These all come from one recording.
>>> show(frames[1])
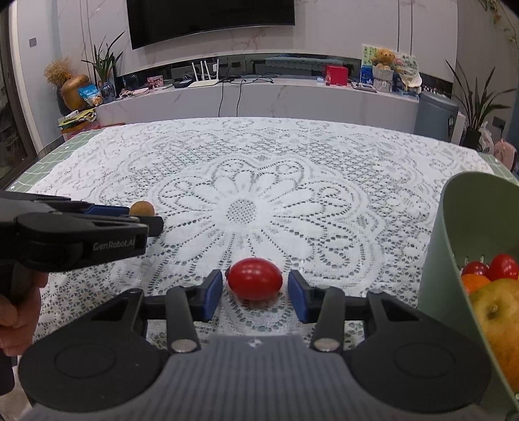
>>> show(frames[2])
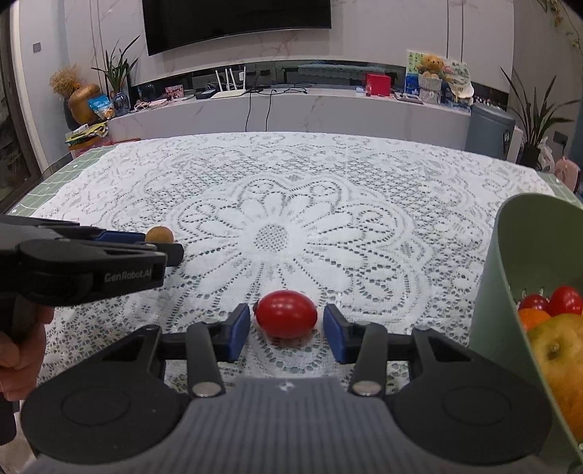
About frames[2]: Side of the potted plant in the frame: left.
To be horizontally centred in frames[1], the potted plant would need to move right.
